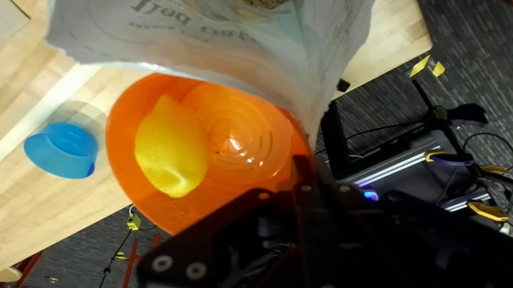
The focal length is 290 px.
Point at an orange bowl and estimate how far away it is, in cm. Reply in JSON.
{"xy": [244, 140], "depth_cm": 20.1}
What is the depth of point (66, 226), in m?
0.75
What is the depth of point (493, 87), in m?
1.41
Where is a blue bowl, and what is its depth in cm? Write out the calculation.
Position in the image: (62, 148)
Endpoints: (24, 142), (96, 156)
Size in the image = √((96 - 24)² + (156 - 142)²) = 73 px
True size ≈ 12.8 cm
Distance = focal length · true size / size in the image = 290 · 12.8 / 73 = 50.8 cm
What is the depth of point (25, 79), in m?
0.46
